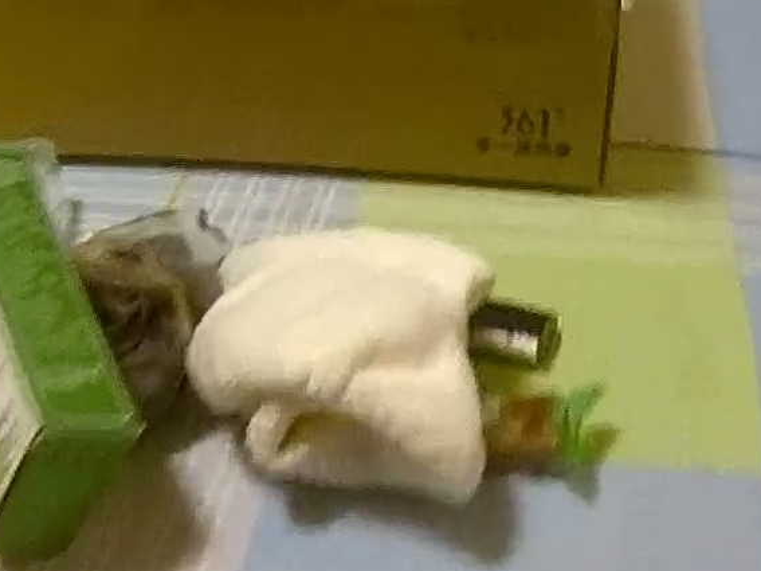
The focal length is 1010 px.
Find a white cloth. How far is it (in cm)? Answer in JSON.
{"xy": [326, 337], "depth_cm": 25.6}
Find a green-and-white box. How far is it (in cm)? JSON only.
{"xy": [36, 417], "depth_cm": 23.5}
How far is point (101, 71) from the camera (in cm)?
38.5
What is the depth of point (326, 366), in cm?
25.1
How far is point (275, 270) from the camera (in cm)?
29.4
